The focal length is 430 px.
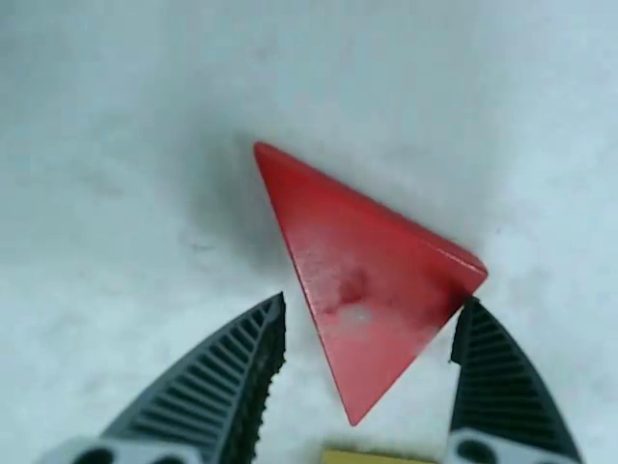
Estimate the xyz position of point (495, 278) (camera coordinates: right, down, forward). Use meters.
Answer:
(0.053, 0.013, 0.125)

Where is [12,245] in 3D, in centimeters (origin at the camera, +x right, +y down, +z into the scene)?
(-8.4, 0.3, 12.4)

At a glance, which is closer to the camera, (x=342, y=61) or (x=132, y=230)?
(x=342, y=61)

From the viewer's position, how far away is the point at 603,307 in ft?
0.422

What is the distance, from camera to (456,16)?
0.095m

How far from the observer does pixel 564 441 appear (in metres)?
0.078

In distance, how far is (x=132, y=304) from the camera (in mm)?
132

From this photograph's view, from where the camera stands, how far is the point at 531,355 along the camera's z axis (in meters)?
0.138

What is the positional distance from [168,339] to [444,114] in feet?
0.341

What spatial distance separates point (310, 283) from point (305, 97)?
48mm

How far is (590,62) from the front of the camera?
99mm

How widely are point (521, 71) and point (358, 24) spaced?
39 millimetres

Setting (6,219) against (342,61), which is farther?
(6,219)

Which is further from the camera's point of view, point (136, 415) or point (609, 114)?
point (609, 114)

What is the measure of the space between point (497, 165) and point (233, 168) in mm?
67

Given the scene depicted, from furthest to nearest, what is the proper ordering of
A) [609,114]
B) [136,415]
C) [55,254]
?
[55,254]
[609,114]
[136,415]

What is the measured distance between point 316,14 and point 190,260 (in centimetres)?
7.2

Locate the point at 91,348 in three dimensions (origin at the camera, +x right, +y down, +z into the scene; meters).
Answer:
(-0.070, 0.037, 0.140)

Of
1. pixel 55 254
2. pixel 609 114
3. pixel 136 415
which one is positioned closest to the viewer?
pixel 136 415

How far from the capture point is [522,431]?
0.081 m

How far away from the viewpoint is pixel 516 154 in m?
0.109

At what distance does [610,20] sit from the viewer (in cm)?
9.5

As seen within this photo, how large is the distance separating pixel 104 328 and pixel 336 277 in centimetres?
7.6
